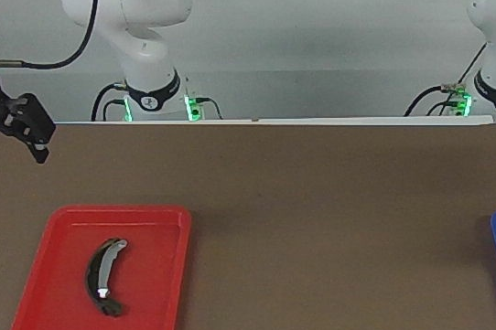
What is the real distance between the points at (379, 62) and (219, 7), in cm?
54.2
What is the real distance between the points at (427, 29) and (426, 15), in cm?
5.0
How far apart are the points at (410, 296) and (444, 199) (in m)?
0.240
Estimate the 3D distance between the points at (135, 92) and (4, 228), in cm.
40.9
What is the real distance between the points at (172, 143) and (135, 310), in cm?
40.2
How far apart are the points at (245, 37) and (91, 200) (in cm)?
88.7
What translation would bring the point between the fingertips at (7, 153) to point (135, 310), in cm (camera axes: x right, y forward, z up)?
7.9, 24.8, -23.7
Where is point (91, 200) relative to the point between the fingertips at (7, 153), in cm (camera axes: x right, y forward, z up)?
-5.6, 38.7, -3.9
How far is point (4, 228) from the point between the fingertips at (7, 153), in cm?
41.5
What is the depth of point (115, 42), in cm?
115.5
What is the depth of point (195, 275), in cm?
101.6
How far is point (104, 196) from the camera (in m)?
1.118
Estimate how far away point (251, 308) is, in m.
0.980
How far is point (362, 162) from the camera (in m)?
1.190
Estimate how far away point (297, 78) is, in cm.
191.7
